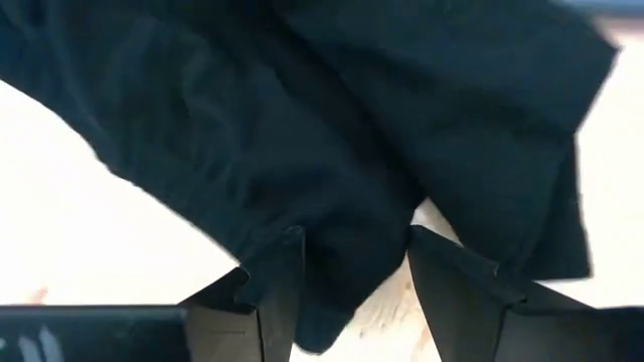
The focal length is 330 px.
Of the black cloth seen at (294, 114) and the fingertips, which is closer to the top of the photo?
the black cloth seen at (294, 114)
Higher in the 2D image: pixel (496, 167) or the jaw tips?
pixel (496, 167)
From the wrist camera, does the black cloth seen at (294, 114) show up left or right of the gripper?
left
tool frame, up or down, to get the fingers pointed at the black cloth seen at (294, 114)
up
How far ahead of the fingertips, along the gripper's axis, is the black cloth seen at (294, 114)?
20 millimeters
